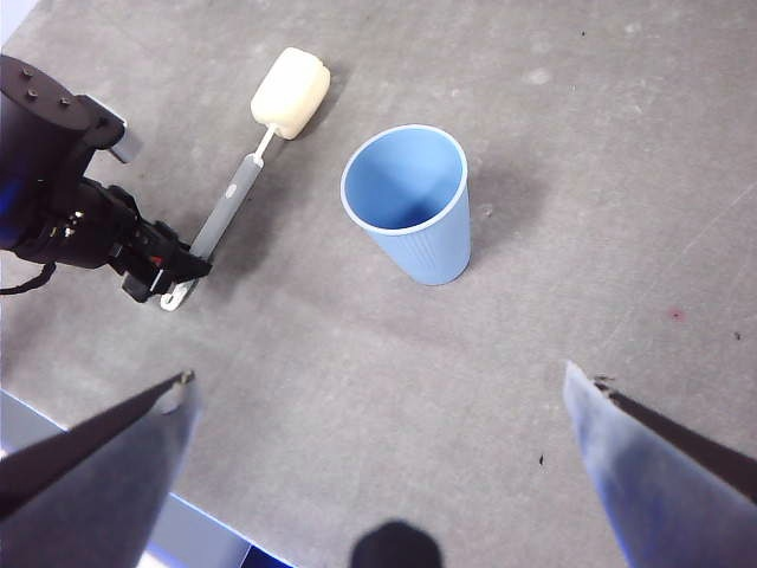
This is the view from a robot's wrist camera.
left/right shift for the cup (cm; count right as positive): 1.7
fingertips → the brush (cm): 41.2
